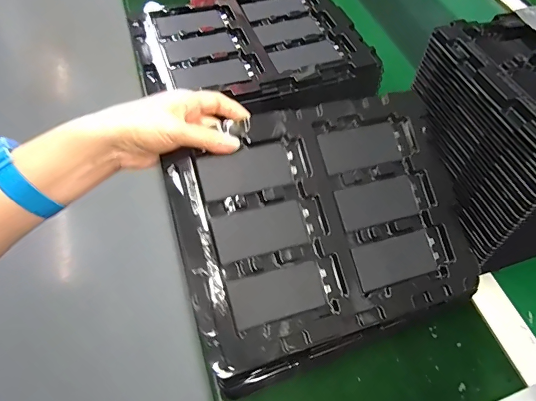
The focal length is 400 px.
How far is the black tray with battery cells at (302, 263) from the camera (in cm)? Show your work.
Edges: (184, 276), (449, 179)
Physical size ≈ 27.3 cm
Apparent size = √((449 - 184)² + (276 - 179)²) = 282 px
Distance from the camera = focal length × physical size / apparent size = 400 × 27.3 / 282 = 38.7 cm
